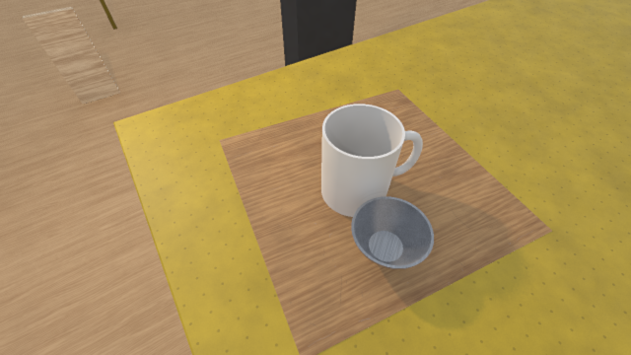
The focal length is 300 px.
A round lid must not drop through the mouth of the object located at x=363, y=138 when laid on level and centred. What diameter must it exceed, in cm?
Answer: 7.8 centimeters
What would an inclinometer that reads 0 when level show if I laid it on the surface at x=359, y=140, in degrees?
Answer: 90°
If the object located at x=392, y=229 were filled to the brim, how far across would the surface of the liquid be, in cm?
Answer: 7.5 centimeters
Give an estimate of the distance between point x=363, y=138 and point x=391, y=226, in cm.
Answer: 10.9 centimeters
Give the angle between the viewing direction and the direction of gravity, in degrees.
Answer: 40°
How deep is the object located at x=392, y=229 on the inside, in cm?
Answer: 3.4 centimeters
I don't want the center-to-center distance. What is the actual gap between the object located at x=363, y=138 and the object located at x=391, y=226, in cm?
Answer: 0.5 centimeters
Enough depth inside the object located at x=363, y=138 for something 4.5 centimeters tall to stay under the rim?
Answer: Yep
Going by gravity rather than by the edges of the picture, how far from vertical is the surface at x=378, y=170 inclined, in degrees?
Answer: 1°
